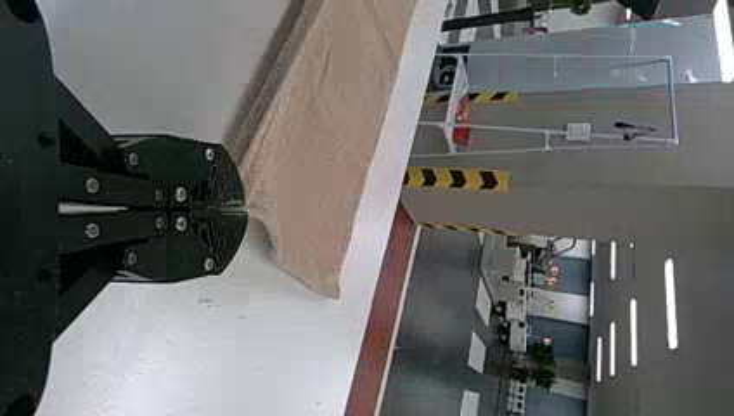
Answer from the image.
Q1. Tell me if pixel [347, 269] is beyond 900 millimeters from the camera. Answer yes or no.
A1. No.

Q2. Please tell me whether pixel [428, 281] or pixel [128, 305] is farther from the camera. Reply in plain English.
A2. pixel [428, 281]

Q3. What's the distance from my viewpoint to pixel [134, 123]? Measure in millimeters. Reply in plain English.
A3. Maybe 251 millimeters.

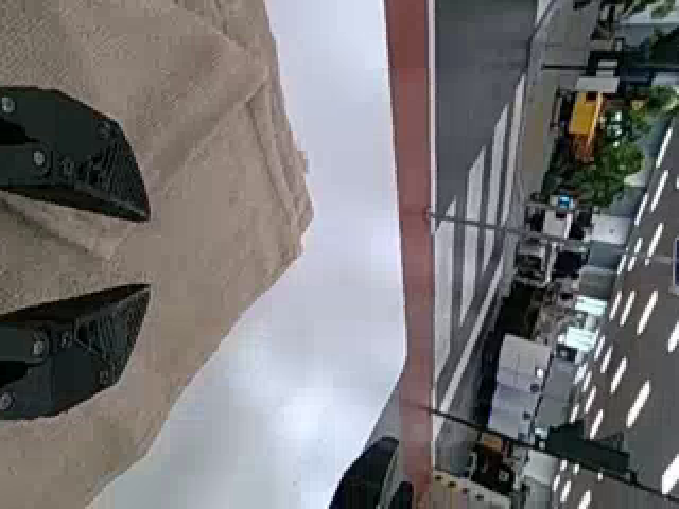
Q4. Tell me if pixel [419, 208] is beyond 4000 millimeters from the camera. Answer yes or no.
A4. No.

Q5. Please tell me whether pixel [433, 283] or pixel [107, 90] is farther from the camera. Reply in plain English.
A5. pixel [433, 283]

Q6. What's the distance from my viewpoint to pixel [285, 465]? Measure in millimeters. Reply in plain English.
A6. Maybe 504 millimeters.

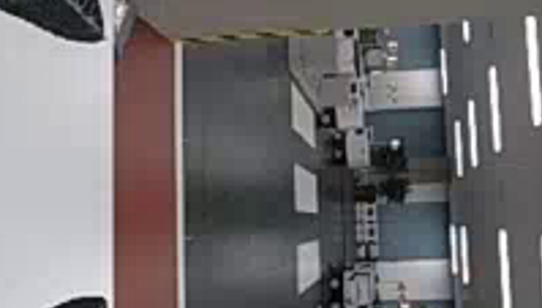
Q7. Tell me if pixel [349, 205] is beyond 6000 millimeters from the camera. Answer yes or no.
A7. Yes.

Q8. Please tell me whether pixel [434, 20] or pixel [412, 216] is farther from the camera. Reply in plain English.
A8. pixel [412, 216]

Q9. What's the distance from my viewpoint to pixel [472, 211]? Measure in millimeters. Reply in plain English.
A9. Maybe 8553 millimeters.

